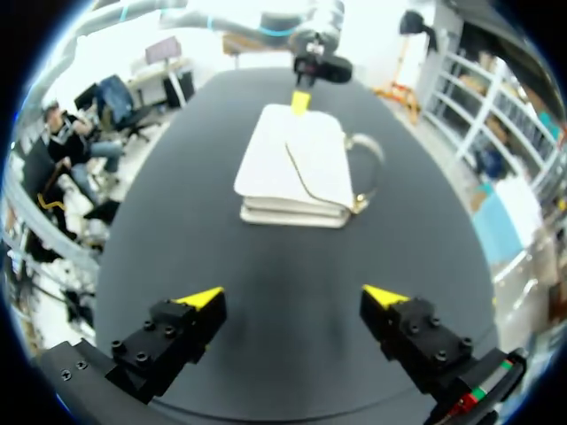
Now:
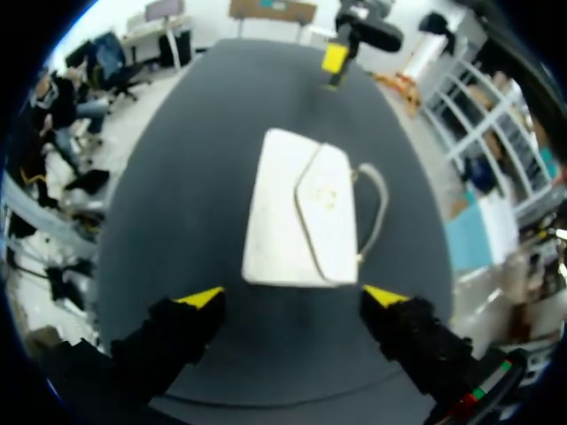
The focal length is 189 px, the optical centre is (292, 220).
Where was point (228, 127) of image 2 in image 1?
[226, 136]
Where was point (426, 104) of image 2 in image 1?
[426, 108]
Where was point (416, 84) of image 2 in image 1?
[413, 90]
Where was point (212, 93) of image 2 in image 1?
[212, 113]
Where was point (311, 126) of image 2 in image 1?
hidden
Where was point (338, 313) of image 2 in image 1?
[354, 299]
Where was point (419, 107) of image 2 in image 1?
[420, 113]
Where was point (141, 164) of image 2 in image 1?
[148, 173]
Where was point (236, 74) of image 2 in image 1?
[233, 97]
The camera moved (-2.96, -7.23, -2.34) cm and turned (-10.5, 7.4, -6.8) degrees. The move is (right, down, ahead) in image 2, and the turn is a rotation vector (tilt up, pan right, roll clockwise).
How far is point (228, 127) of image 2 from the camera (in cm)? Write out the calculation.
Same point in image 1: (226, 136)
Lens distortion: too large to triangulate
Depth by eye ≈ 30.7 cm
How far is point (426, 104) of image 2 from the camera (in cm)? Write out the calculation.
Same point in image 1: (426, 108)
Lens distortion: too large to triangulate
Depth by eye ≈ 232.6 cm
